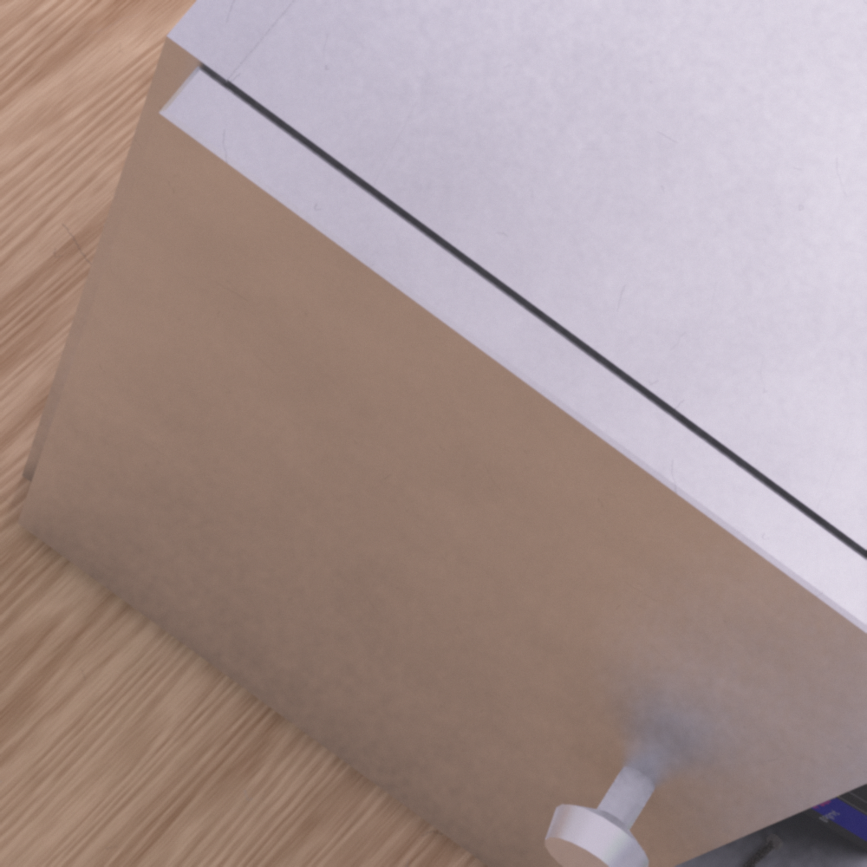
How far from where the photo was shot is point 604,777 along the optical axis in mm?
638

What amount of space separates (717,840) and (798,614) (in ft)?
0.48

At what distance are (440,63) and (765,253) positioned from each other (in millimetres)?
80

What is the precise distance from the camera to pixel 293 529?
624 millimetres

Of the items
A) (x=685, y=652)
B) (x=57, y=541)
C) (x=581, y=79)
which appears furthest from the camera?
(x=57, y=541)

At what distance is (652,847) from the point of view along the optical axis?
0.66 metres

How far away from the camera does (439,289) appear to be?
0.49m

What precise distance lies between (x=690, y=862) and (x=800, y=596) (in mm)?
291

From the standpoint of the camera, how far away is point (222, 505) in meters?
0.64

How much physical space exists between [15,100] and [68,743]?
22.0cm

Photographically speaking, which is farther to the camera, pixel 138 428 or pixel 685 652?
pixel 138 428

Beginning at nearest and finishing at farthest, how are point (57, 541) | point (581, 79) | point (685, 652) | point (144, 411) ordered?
point (581, 79) < point (685, 652) < point (144, 411) < point (57, 541)

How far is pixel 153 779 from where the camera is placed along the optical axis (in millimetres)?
743

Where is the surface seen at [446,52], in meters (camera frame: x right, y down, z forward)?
(0.003, -0.081, 0.505)

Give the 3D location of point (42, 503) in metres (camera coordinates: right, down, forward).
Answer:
(-0.119, 0.021, 0.725)

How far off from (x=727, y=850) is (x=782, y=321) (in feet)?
1.01

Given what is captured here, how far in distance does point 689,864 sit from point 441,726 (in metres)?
0.13

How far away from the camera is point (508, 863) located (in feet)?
2.44

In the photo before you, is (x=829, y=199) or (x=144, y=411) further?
(x=144, y=411)

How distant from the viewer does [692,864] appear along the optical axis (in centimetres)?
76.4

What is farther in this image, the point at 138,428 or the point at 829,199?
the point at 138,428

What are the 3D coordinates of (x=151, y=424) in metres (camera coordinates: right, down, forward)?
(-0.074, -0.002, 0.623)

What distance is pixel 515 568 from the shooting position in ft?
1.85
